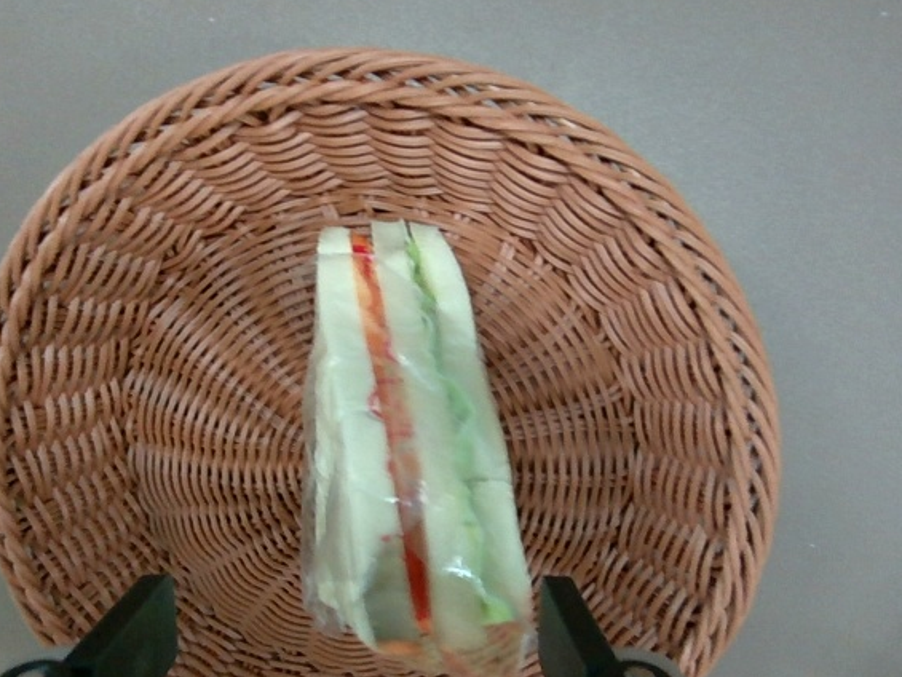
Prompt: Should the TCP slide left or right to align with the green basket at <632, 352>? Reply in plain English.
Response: No green basket in view, so I can't say.

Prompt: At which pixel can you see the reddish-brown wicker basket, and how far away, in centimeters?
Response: <55, 316>, 23 centimeters

